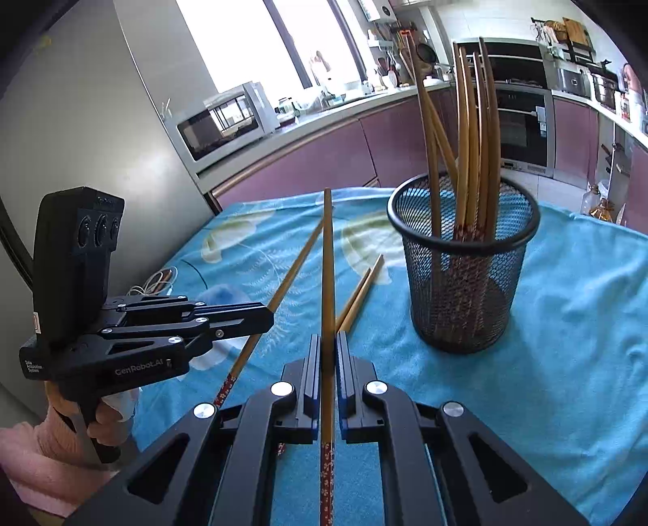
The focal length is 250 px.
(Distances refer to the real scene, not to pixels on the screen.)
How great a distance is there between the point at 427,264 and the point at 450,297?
2.3cm

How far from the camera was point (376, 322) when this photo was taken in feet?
0.63

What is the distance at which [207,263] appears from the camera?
37.2 cm

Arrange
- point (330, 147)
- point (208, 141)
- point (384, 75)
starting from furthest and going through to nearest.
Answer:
1. point (384, 75)
2. point (330, 147)
3. point (208, 141)

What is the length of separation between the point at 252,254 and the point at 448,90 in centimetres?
211.0

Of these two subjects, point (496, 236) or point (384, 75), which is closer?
point (496, 236)

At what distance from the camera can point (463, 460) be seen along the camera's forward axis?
42 mm

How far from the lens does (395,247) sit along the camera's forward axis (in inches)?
9.70

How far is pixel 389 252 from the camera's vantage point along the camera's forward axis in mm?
245

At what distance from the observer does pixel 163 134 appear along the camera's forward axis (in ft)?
1.32

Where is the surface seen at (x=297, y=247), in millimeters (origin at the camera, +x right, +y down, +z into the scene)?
(-35, -42, 311)

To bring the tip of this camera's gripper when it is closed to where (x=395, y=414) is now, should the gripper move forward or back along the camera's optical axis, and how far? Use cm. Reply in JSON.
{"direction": "back", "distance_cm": 6.6}

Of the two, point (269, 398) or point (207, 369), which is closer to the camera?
point (269, 398)

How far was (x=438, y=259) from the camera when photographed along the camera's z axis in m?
0.11

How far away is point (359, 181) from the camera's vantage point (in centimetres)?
101.1

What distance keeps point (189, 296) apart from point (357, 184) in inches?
34.75

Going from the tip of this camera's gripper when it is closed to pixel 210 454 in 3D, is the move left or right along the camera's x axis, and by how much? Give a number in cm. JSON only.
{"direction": "left", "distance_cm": 3.4}

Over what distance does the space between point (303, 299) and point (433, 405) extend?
0.502ft

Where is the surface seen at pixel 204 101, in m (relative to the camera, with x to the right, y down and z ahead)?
(-0.416, -0.618, 0.614)

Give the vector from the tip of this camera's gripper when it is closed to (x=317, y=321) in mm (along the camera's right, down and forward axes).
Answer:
(-8, -1, 85)

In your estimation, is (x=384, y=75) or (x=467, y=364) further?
(x=384, y=75)

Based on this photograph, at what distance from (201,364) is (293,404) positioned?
7.53 inches

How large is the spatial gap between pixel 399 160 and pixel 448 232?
1246 mm

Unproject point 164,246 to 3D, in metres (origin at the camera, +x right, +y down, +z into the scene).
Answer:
(-0.365, -0.077, 0.476)

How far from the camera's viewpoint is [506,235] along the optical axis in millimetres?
118

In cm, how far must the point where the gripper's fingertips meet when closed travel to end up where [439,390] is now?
7.9

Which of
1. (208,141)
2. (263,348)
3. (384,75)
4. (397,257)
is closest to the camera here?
(263,348)
